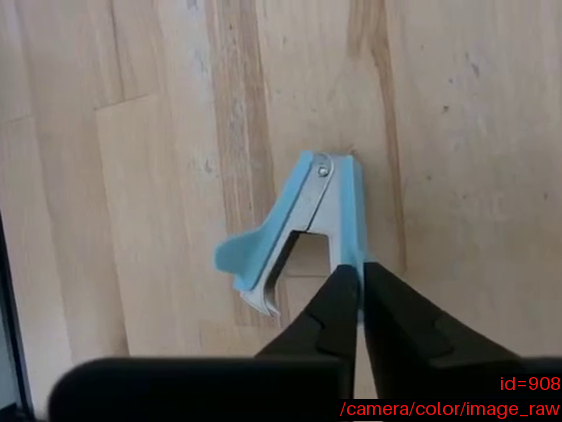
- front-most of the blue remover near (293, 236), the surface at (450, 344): surface at (450, 344)
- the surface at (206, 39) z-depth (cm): 15.1
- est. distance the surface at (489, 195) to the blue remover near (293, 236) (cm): 6.2
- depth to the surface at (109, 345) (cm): 19.9
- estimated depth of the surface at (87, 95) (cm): 18.7
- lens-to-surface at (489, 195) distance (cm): 10.7
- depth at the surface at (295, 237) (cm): 12.6
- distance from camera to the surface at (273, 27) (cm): 13.6
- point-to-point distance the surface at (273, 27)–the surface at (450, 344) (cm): 12.0
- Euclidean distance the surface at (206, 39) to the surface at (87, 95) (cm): 7.3
